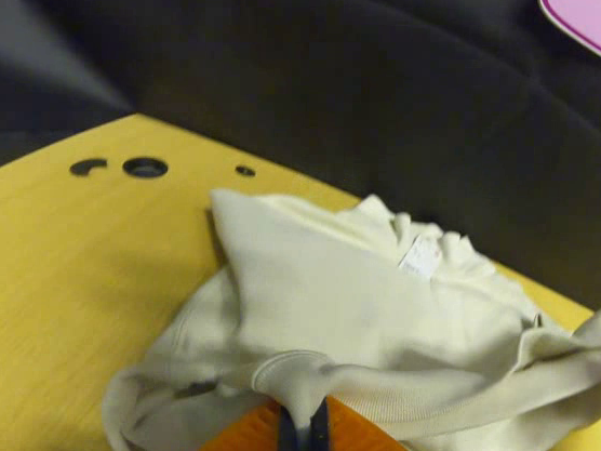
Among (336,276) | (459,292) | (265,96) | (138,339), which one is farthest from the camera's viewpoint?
(265,96)

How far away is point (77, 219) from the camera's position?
26.8 centimetres

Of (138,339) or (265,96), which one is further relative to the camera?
(265,96)

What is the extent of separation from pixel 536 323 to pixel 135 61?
0.62 meters

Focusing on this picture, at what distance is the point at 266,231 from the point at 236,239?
28 millimetres

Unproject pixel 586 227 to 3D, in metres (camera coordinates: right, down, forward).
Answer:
(0.360, -0.005, 0.328)

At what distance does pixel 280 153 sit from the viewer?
442 mm

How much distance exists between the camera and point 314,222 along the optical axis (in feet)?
1.09

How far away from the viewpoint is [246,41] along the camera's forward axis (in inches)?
13.04

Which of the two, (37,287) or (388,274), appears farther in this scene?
(388,274)

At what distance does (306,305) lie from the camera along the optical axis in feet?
0.77

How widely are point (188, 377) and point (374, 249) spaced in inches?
8.99

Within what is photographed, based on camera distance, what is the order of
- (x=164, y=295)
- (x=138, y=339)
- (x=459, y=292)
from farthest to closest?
1. (x=459, y=292)
2. (x=164, y=295)
3. (x=138, y=339)

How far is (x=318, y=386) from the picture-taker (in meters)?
0.13

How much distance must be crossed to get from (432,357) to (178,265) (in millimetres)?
219

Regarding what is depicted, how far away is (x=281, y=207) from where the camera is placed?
327 mm

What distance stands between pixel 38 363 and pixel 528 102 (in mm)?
464

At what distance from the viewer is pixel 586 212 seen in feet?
1.03

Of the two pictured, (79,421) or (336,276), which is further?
(336,276)

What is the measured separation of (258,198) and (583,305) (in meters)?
0.54

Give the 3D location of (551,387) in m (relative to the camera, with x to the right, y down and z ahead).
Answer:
(0.138, 0.098, 0.132)

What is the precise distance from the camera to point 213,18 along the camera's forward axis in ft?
1.04

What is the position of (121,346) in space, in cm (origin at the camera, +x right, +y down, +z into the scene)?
(-11.4, 8.4, 18.5)
